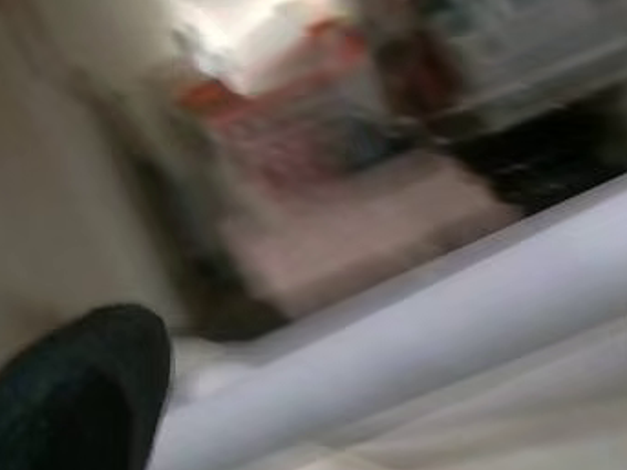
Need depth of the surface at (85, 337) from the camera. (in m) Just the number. 0.085
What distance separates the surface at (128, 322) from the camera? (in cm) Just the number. 9.2
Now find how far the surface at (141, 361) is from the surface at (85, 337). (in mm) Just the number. 8
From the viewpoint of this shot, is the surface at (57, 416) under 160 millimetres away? Yep.
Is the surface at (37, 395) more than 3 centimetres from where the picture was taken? Yep.
